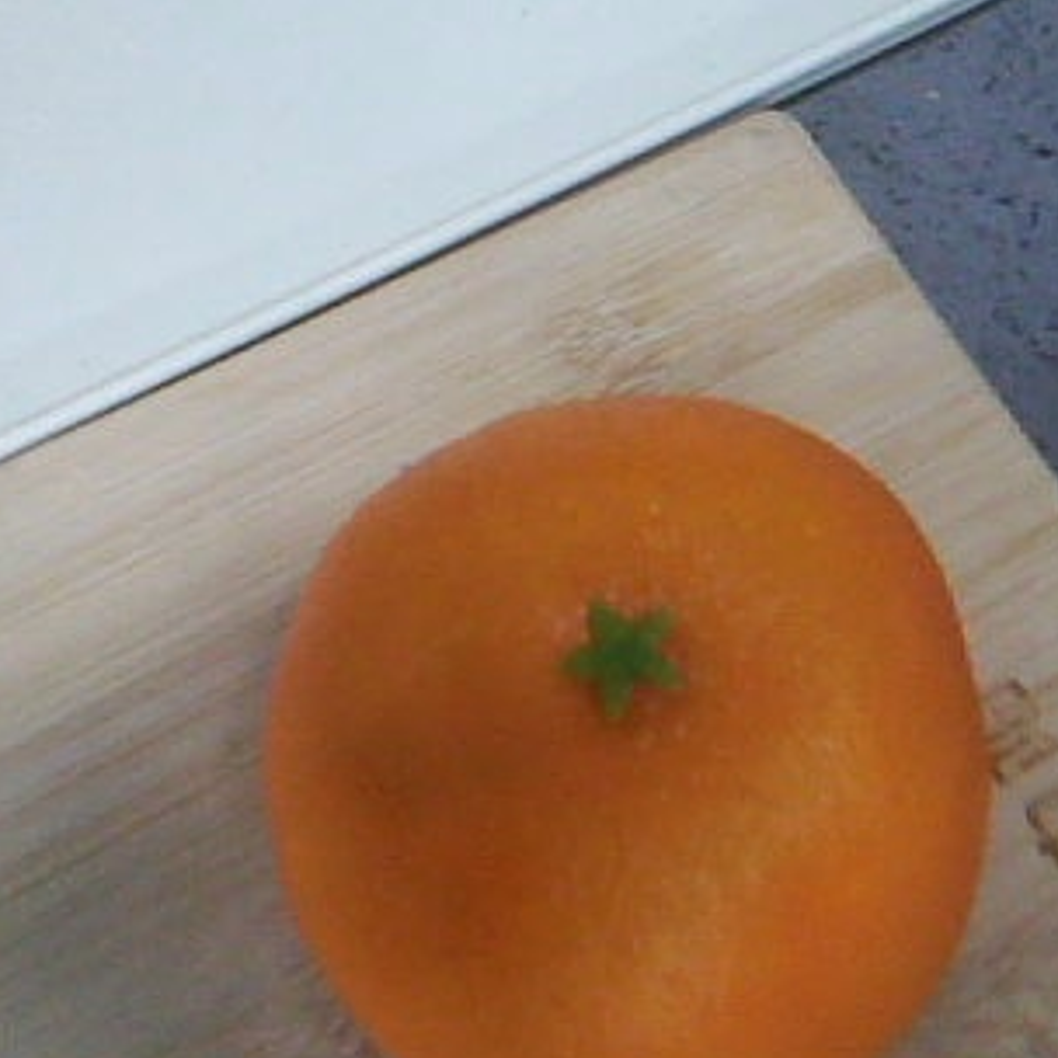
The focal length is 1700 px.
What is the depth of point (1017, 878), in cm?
20.0
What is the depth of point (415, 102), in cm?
25.9
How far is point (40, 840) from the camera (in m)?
0.201
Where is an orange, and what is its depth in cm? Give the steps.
Location: (628, 760)
Edge pixels: (280, 844), (980, 728)
Size in pixels = √((980 − 280)² + (844 − 728)²) = 710 px
Physical size ≈ 6.9 cm
Distance = focal length × physical size / size in pixels = 1700 × 6.9 / 710 = 16.5 cm
